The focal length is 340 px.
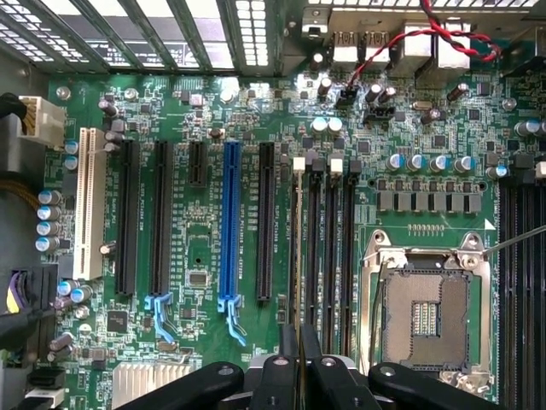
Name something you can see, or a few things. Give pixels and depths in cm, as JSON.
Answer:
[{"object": "ram", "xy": [295, 255], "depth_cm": 19.8}, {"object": "CPU socket", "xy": [427, 312], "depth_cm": 19.7}]

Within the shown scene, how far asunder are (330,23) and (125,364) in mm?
225

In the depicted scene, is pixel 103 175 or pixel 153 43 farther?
pixel 103 175

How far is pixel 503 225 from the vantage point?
0.199m

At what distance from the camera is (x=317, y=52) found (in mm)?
201

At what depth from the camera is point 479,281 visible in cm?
19.8

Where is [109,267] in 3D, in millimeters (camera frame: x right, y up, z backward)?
(-97, -35, -200)

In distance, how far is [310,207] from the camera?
0.200 meters

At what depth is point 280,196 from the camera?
0.202 metres

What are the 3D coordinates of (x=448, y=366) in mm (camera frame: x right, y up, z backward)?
(104, -92, -195)

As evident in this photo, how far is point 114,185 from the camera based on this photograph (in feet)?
0.661

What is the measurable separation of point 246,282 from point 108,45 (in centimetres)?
15.2

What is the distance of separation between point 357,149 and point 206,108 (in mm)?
95

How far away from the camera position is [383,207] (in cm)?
19.7

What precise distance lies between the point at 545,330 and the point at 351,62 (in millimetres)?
193

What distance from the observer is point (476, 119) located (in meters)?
0.202

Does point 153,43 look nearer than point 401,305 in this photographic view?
Yes
